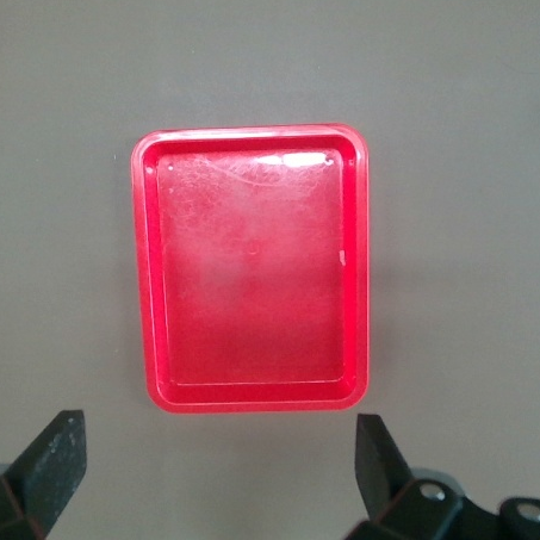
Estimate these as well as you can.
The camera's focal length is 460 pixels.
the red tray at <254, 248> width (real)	266 mm
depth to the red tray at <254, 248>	559 mm
